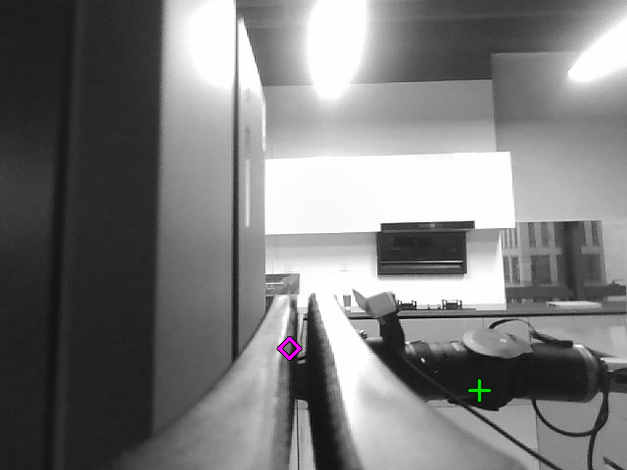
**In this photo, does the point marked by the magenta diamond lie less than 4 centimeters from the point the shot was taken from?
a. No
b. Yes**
a. No

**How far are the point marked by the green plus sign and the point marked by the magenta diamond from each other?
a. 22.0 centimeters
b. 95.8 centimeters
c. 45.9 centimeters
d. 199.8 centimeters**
c. 45.9 centimeters

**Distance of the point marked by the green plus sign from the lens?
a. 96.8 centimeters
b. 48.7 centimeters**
b. 48.7 centimeters

